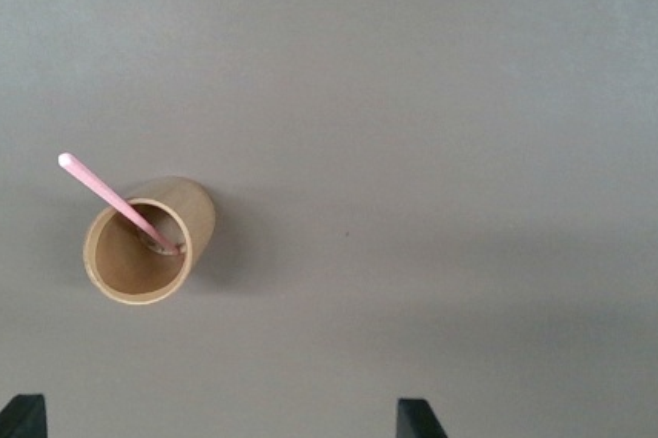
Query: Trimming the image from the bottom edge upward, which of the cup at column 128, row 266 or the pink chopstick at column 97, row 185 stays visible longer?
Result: the pink chopstick
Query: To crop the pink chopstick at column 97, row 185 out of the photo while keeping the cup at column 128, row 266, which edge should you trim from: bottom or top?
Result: top
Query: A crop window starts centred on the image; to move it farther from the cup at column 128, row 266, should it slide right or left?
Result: right
